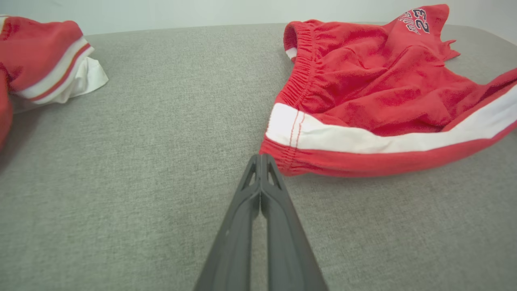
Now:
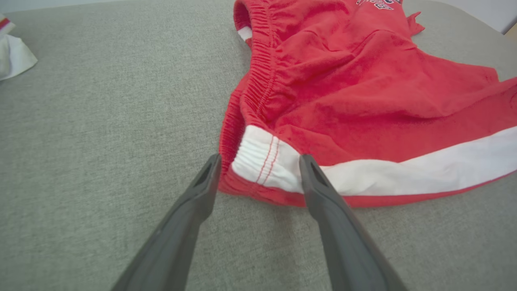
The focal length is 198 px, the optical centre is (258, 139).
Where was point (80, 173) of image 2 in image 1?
[151, 182]
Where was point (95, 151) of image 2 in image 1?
[164, 163]
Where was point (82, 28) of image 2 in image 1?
[144, 53]
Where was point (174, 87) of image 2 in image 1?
[230, 108]
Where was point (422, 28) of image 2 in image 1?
[457, 54]
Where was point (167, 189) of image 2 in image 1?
[229, 201]
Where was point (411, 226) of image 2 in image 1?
[464, 252]
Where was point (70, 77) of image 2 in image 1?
[138, 95]
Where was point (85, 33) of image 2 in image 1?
[147, 57]
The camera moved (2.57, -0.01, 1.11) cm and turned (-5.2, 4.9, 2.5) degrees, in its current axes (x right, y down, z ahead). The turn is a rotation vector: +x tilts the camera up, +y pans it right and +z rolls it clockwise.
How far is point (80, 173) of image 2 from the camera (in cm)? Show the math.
In image 1: (151, 182)
Lens distortion: too large to triangulate
Estimated depth ≈ 11.2 cm
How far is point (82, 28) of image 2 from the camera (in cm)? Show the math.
In image 1: (144, 53)
Lens distortion: too large to triangulate
Estimated depth ≈ 19.3 cm
